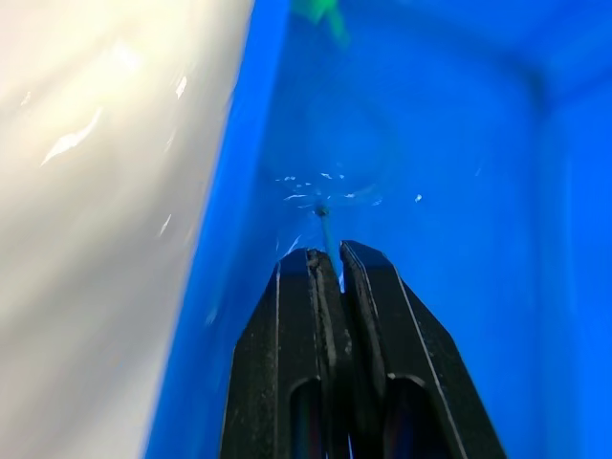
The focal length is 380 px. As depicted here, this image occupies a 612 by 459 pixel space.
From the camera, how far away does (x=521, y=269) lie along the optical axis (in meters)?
0.170

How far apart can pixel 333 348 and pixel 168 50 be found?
16.4 centimetres

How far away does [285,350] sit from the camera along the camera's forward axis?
0.191 feet

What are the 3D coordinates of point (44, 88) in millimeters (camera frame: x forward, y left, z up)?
(151, 107, 57)

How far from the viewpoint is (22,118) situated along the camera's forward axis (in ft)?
0.478

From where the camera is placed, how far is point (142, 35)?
6.65 inches

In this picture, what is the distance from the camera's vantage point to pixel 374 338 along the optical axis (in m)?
0.060

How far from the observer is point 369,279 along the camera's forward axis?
0.229ft

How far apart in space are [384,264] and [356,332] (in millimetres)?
15

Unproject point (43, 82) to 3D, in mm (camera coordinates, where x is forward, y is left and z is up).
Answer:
(152, 108, 59)

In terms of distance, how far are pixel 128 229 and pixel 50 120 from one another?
0.054 m

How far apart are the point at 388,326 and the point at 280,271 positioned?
0.023 metres

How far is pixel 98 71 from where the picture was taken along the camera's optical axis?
0.160 meters

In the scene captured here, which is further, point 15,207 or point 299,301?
point 15,207

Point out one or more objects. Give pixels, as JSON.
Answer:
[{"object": "green fish", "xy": [320, 10]}]

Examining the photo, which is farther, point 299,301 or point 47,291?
point 47,291

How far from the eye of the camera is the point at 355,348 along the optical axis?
6.5 cm
